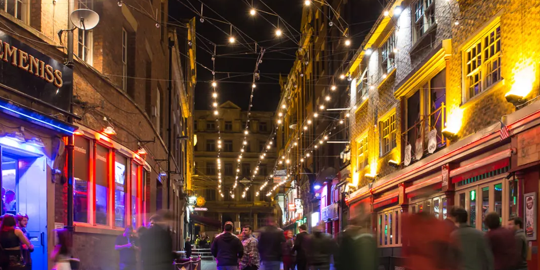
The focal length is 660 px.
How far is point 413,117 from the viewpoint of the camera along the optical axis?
2111 cm

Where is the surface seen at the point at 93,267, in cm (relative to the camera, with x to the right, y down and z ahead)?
(-414, 311, 1526)

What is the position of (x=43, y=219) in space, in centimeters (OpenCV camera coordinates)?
(-449, 168, 1284)

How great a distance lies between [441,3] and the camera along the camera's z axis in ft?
59.6

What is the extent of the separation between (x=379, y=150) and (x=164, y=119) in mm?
10050

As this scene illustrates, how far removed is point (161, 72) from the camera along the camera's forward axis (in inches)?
1066

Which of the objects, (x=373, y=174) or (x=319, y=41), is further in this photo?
(x=319, y=41)

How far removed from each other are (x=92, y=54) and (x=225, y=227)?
5.94 m

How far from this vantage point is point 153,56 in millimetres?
24093

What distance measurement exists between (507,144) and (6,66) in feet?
32.8

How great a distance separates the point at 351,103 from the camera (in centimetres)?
3167

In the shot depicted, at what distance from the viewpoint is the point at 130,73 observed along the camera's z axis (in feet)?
63.5

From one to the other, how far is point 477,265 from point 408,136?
15177 mm

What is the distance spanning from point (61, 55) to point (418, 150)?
11396 mm

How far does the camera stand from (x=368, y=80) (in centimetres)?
2733

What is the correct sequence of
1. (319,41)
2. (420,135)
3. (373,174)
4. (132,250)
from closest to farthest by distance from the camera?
(132,250), (420,135), (373,174), (319,41)

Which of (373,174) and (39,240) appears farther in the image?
(373,174)

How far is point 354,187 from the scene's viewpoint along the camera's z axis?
30.5 metres

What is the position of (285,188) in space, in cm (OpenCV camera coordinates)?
(144, 503, 6208)

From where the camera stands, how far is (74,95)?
14.1m

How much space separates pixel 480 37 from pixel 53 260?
35.6ft

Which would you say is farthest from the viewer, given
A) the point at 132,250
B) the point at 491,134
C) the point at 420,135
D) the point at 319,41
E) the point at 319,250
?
the point at 319,41

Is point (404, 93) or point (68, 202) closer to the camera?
point (68, 202)
